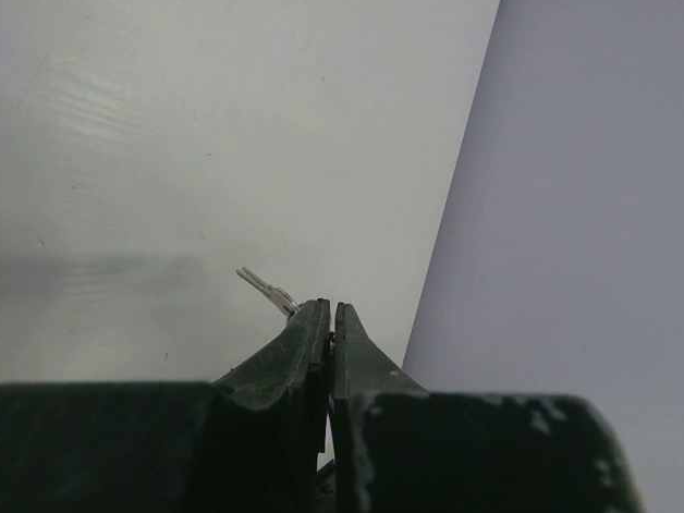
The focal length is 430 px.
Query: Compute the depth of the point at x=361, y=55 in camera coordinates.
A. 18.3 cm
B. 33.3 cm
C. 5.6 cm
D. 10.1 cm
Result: B. 33.3 cm
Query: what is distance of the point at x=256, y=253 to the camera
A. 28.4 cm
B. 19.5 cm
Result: A. 28.4 cm
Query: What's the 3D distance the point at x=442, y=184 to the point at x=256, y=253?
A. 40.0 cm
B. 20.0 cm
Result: A. 40.0 cm
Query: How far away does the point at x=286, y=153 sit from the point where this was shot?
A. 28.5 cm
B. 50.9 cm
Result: A. 28.5 cm
